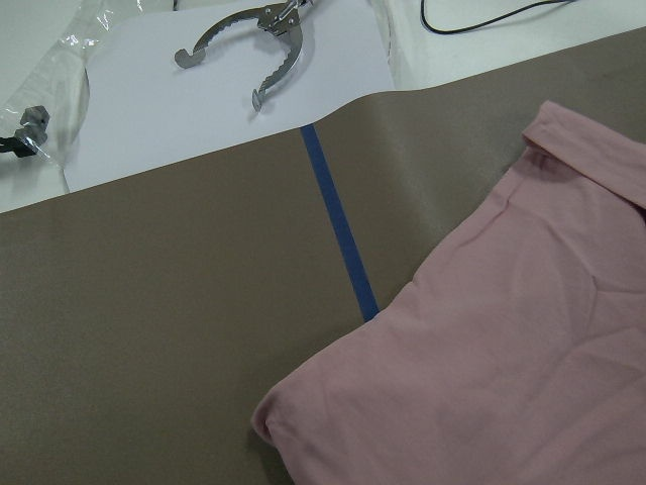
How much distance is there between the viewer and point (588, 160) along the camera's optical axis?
306mm

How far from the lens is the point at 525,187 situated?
0.992 feet

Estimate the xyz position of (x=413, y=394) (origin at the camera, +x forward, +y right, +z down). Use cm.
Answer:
(24.9, 4.8, 7.9)

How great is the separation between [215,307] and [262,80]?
306 millimetres

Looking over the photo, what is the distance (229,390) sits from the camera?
0.872ft

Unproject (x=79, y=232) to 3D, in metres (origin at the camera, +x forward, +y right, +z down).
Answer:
(0.327, -0.170, -0.009)

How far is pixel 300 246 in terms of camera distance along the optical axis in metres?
0.302

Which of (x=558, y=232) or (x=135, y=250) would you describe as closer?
(x=558, y=232)

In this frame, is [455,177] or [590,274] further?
[455,177]

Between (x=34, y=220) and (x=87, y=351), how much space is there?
0.115 m

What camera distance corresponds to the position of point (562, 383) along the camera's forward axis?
0.809 feet

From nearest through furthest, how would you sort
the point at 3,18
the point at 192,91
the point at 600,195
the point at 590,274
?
the point at 590,274
the point at 600,195
the point at 192,91
the point at 3,18

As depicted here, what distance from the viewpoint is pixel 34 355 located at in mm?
289

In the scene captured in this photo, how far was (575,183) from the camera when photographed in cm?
30.0

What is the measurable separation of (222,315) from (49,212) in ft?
0.523

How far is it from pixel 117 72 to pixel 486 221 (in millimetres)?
458

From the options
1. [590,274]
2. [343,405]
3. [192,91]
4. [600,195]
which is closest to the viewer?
[343,405]

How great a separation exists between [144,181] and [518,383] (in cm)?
27.8

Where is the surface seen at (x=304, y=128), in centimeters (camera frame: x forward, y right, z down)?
(34.5, -1.4, -8.5)

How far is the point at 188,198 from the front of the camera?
0.330 metres

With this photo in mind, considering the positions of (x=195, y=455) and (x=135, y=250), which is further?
(x=135, y=250)

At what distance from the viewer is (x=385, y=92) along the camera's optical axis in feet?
1.148

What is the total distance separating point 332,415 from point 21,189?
0.413 m
